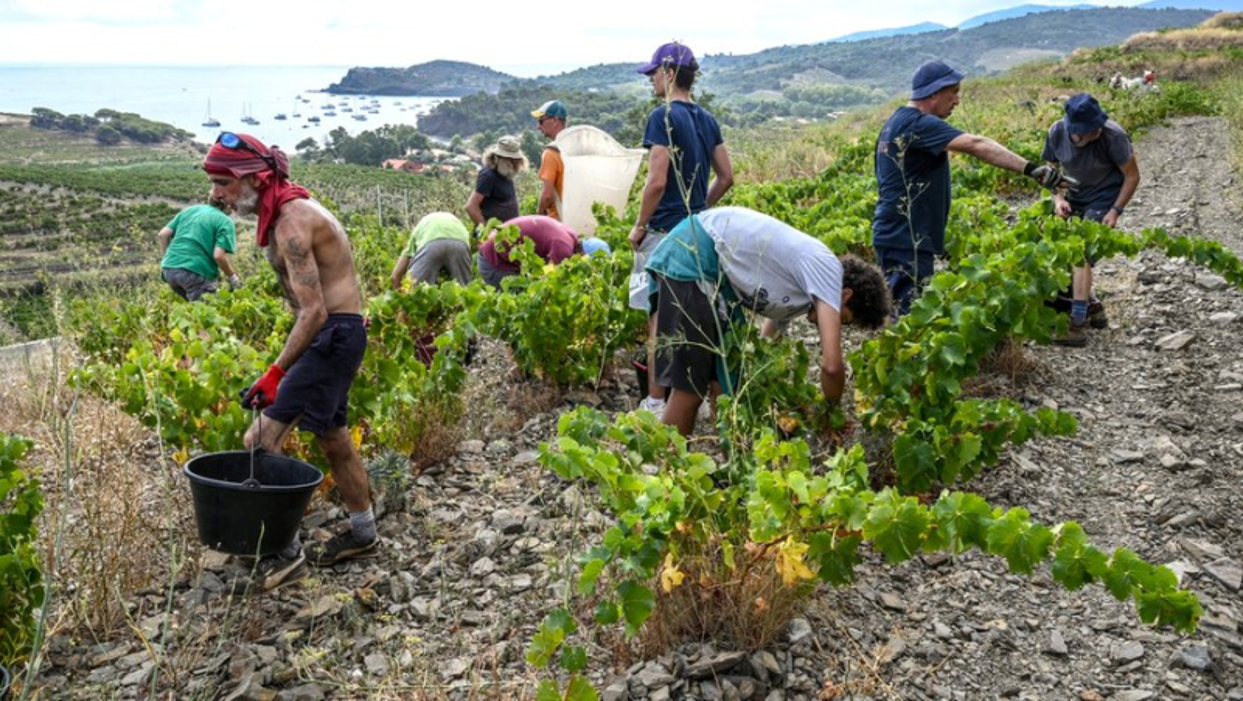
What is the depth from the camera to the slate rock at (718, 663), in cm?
262.7
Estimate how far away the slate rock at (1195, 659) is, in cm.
274.2
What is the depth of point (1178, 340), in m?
5.31
